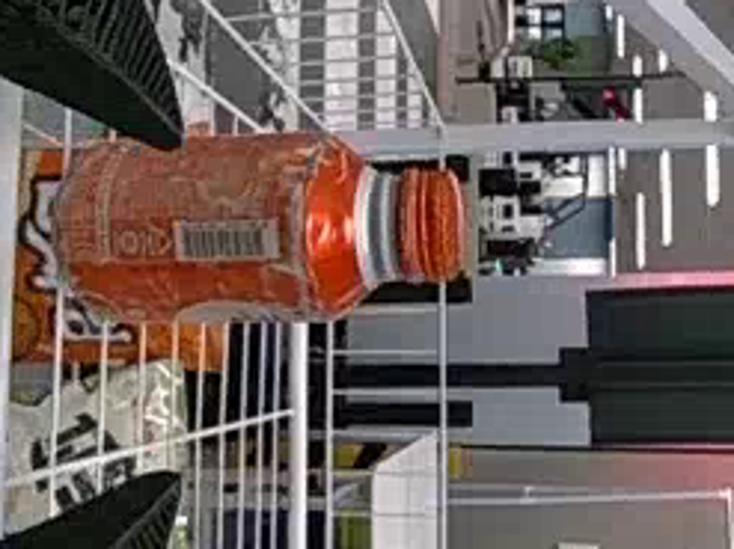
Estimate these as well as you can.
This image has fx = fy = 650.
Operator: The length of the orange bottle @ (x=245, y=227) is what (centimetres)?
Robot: 13.1 cm
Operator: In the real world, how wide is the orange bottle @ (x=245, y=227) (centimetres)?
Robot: 5.9 cm
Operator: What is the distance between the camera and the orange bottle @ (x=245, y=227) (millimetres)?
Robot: 198 mm
